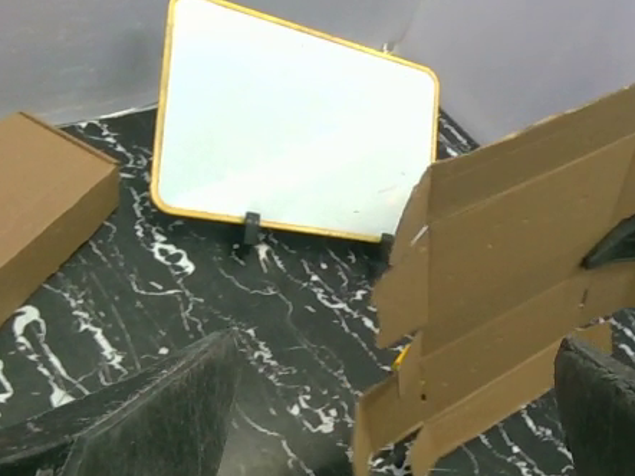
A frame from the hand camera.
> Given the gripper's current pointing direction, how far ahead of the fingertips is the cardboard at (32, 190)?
246 millimetres
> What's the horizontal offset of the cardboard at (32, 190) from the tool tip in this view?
Left: 286 millimetres
